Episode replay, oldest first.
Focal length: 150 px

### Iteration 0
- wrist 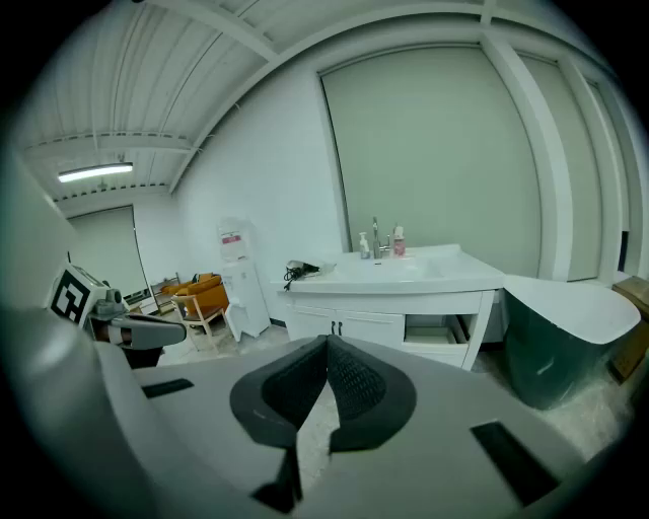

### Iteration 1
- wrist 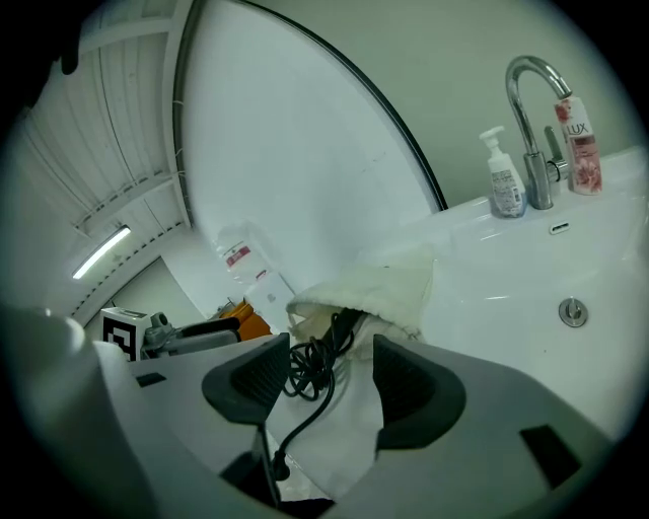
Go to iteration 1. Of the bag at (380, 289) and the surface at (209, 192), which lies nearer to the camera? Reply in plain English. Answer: That would be the bag at (380, 289).
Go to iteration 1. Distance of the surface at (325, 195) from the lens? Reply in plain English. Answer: Somewhere near 52.0 cm.
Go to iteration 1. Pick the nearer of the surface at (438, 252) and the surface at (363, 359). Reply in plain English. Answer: The surface at (363, 359) is closer.
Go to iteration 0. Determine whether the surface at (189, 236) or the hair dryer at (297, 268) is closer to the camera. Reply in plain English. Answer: The closer one is the hair dryer at (297, 268).
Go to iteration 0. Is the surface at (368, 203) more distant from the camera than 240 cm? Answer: No.
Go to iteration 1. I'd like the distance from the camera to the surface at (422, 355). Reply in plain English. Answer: Roughly 6.6 cm from the viewpoint.
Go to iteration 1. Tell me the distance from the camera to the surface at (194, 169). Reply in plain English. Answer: Looks like 129.0 cm.
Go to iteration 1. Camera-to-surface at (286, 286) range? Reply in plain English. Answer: 118.7 cm or so.
